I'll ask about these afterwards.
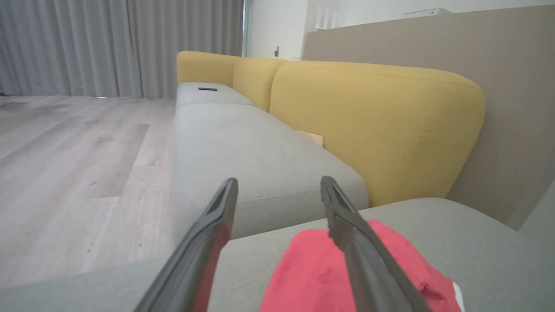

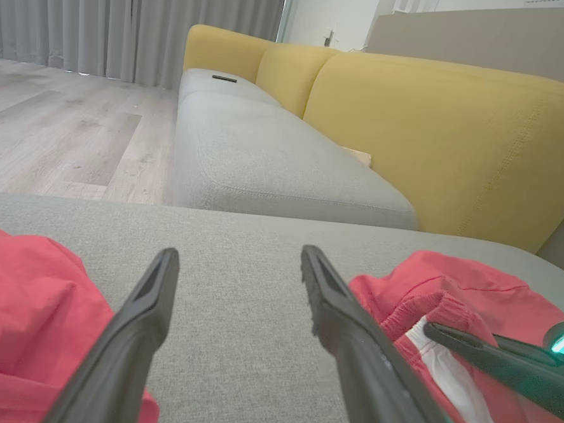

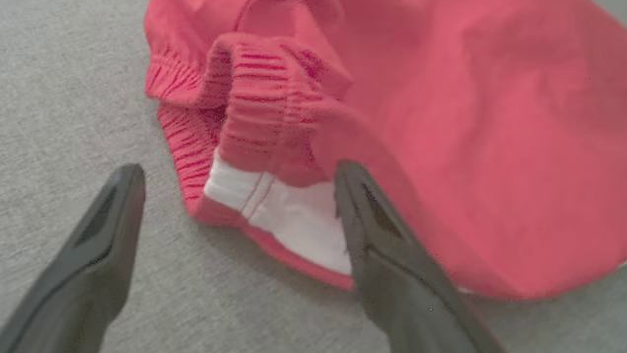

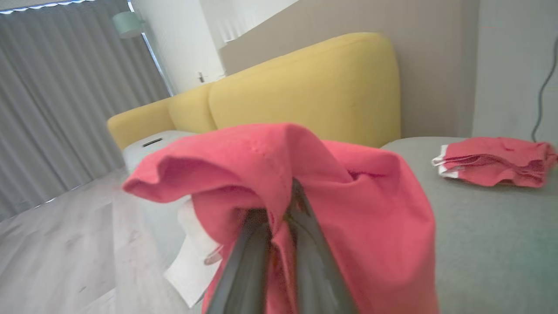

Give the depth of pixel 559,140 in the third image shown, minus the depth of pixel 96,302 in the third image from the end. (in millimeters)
33 mm.
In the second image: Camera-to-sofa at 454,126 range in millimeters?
813 mm.
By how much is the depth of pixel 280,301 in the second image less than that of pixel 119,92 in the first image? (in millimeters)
2591 mm.
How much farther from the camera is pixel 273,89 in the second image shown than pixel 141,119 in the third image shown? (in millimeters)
1991 mm.
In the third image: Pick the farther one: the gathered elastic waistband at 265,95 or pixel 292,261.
Pixel 292,261.
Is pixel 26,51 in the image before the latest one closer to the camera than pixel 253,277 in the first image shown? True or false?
True.
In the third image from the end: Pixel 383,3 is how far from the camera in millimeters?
1739 mm.
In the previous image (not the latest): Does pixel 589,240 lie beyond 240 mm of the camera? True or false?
False.
